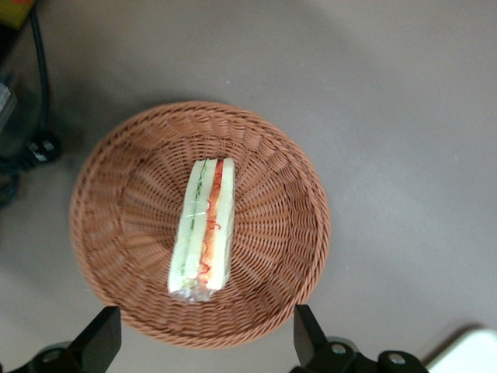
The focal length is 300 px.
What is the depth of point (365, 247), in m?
0.40
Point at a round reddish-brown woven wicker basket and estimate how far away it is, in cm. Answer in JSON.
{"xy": [117, 264], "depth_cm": 37.4}
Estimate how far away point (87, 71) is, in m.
0.35
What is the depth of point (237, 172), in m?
0.36
